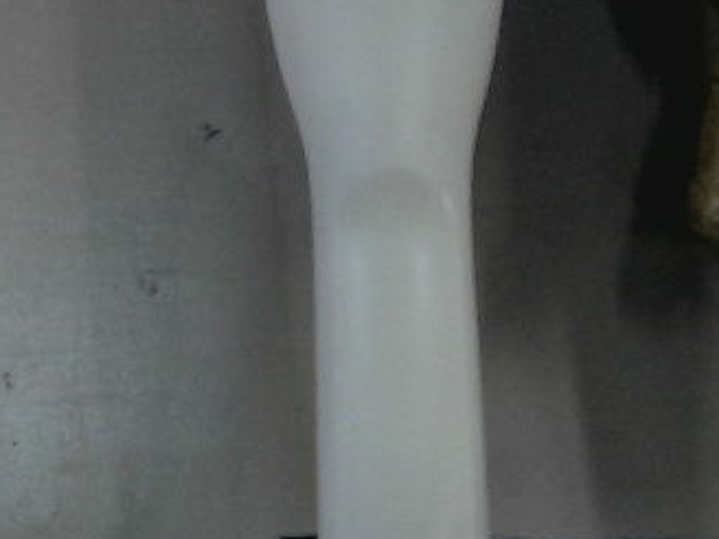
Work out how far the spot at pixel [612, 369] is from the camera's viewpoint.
It's 0.212 metres away.
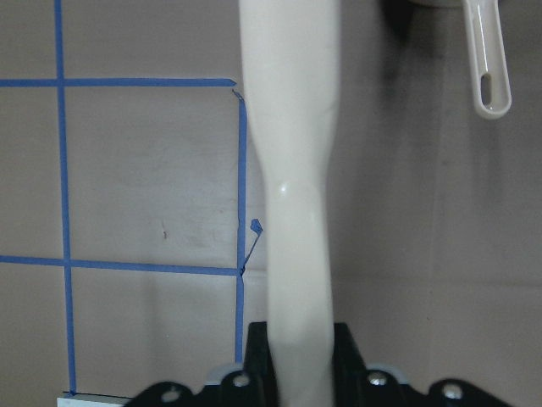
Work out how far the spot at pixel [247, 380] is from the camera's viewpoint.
It's 0.112 metres away.
